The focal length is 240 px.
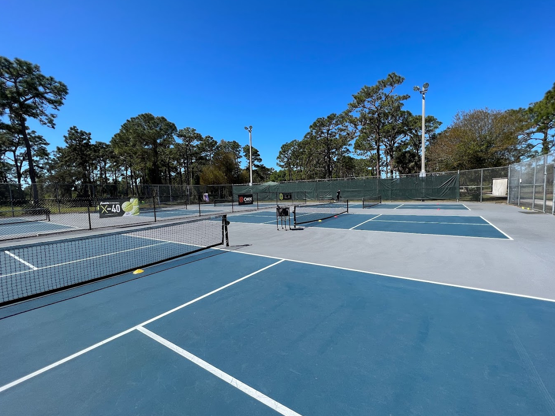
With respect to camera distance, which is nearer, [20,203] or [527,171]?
[527,171]

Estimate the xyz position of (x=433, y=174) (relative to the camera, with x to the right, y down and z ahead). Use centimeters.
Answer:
(1712, -372, 2652)

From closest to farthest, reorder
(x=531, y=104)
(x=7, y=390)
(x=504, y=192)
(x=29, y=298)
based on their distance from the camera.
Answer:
(x=7, y=390) < (x=29, y=298) < (x=504, y=192) < (x=531, y=104)

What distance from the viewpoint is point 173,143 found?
4881 cm

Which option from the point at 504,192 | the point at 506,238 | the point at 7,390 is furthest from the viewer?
the point at 504,192

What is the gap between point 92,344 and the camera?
312 centimetres

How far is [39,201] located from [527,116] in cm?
5344

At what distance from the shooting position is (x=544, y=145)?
27.5 m

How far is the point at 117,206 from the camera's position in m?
15.3

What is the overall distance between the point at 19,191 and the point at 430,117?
57.9 m

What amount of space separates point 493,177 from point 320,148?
30621 millimetres

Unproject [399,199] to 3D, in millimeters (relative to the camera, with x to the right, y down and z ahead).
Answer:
(14435, -1020, 28662)

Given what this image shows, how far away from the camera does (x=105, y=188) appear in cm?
3121

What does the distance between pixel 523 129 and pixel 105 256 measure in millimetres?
40570

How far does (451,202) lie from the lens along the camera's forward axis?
25914 mm

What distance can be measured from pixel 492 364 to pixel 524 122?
39.3 meters

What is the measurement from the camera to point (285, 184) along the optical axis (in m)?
36.1

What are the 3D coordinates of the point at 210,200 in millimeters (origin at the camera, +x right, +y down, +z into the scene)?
(-10598, -1224, 39035)

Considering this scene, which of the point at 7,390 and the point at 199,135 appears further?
the point at 199,135

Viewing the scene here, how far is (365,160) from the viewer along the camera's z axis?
7105cm

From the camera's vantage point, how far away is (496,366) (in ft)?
7.86

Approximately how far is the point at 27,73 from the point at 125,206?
88.0ft
